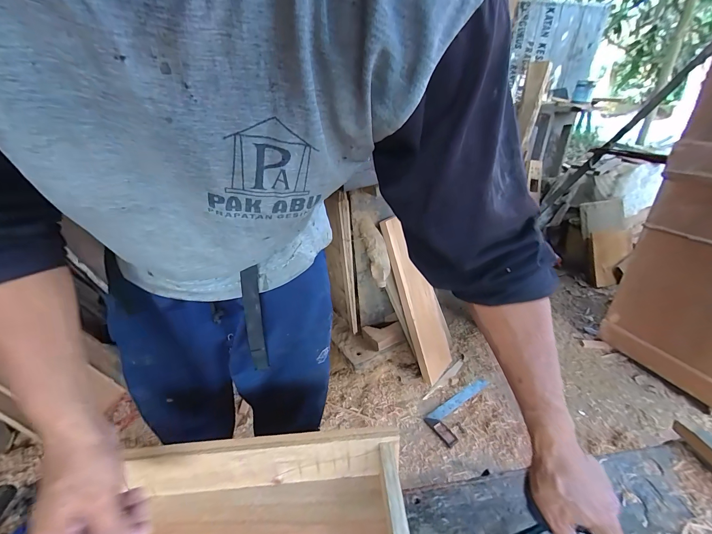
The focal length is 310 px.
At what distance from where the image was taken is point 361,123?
0.747 feet

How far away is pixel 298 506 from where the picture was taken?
44.7 centimetres

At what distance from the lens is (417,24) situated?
18.7 centimetres

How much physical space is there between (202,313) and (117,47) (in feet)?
1.311

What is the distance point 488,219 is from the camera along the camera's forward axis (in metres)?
0.277

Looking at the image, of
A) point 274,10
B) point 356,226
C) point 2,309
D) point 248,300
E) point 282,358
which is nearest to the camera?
point 274,10

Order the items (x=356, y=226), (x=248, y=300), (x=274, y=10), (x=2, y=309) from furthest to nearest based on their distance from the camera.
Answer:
(x=356, y=226) > (x=248, y=300) > (x=2, y=309) > (x=274, y=10)

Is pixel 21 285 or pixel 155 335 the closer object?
pixel 21 285

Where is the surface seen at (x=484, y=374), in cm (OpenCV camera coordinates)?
(51.7, 43.4, 126.5)

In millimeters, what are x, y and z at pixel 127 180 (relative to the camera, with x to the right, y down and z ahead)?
(-173, -65, 239)

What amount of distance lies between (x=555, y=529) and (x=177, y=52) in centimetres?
50.0

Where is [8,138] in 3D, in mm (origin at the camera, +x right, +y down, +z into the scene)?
(-221, -82, 201)

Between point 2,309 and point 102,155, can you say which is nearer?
point 102,155

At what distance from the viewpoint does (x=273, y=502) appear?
17.72 inches

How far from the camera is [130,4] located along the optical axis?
154mm

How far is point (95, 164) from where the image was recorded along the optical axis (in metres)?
0.224

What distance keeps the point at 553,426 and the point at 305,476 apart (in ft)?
1.104

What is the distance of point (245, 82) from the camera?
0.195m

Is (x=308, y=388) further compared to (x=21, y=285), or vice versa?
(x=308, y=388)

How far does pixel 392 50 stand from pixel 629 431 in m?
1.322

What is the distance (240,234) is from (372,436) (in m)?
0.326

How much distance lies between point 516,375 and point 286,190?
0.300 m

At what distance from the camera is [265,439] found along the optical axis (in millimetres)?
439
